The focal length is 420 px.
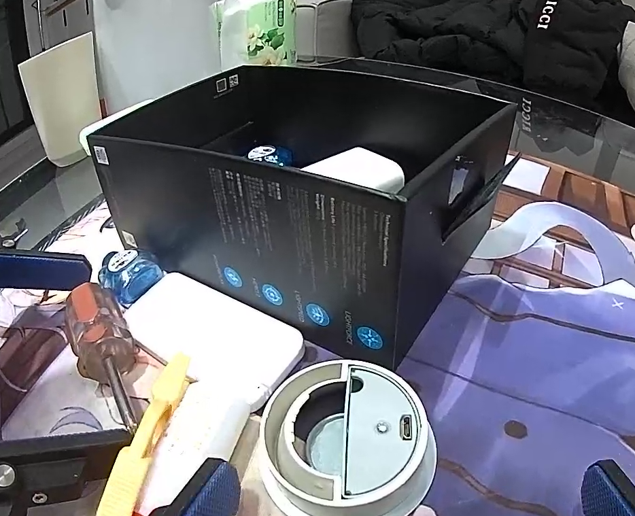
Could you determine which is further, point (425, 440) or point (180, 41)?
point (180, 41)

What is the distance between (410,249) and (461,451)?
0.224 ft

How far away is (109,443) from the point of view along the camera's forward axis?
0.107 metres

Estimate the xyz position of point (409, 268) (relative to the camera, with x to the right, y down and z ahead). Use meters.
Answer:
(0.027, 0.003, 0.121)

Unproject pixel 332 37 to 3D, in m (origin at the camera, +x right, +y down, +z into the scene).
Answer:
(0.007, -0.538, 0.912)

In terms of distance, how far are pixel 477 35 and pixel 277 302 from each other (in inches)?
31.92

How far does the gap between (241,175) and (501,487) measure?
0.425 ft

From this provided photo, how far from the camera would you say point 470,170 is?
144mm

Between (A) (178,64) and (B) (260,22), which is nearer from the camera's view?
(A) (178,64)

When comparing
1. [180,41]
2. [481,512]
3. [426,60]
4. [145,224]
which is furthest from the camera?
[426,60]

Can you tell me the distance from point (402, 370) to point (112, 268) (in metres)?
0.144

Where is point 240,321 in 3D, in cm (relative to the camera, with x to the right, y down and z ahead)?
(-3.2, 2.5, 16.7)

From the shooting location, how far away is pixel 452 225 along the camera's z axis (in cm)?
14.6

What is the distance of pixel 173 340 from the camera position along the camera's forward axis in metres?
0.164

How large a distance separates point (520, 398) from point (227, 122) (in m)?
0.236

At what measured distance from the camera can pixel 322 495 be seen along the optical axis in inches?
3.96

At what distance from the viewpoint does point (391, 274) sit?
0.381 ft

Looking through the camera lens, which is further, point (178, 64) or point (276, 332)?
point (178, 64)

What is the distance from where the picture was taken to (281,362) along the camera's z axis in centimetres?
14.9

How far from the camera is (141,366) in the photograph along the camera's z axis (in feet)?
0.532

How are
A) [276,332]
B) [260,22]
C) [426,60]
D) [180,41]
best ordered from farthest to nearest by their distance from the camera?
1. [426,60]
2. [260,22]
3. [180,41]
4. [276,332]

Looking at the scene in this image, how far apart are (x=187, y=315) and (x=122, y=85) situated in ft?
1.130

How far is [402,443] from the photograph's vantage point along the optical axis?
107mm
